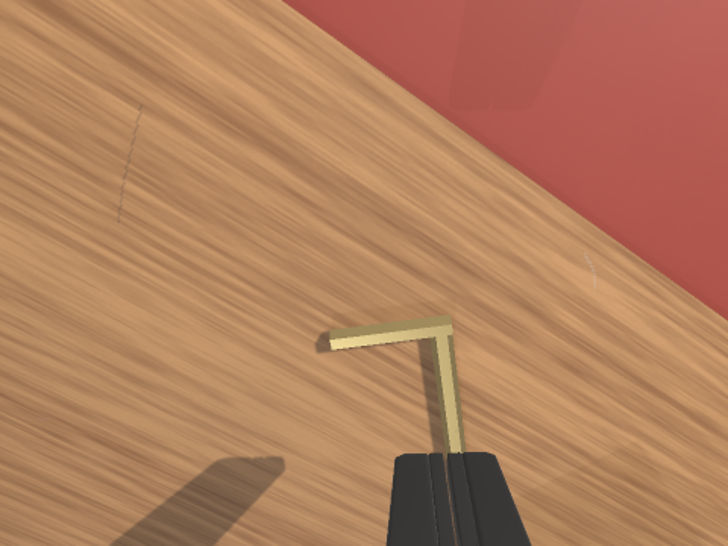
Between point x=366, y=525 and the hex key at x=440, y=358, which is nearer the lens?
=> the hex key at x=440, y=358
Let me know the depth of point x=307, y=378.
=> 150 millimetres
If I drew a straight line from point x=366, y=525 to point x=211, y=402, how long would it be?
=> 61 millimetres
